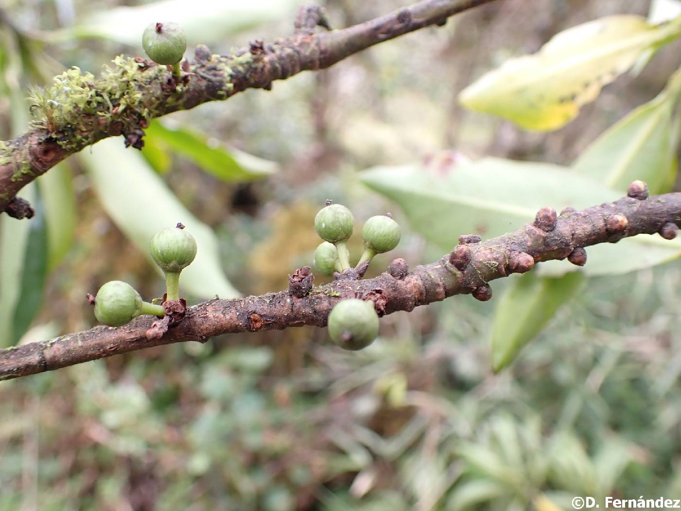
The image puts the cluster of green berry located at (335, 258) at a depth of 10.4 cm.
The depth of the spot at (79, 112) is 10.4 cm.
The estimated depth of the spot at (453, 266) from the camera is 10.0 cm.
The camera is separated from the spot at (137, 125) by 11.1 cm.
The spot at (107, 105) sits 10.7 cm from the camera.
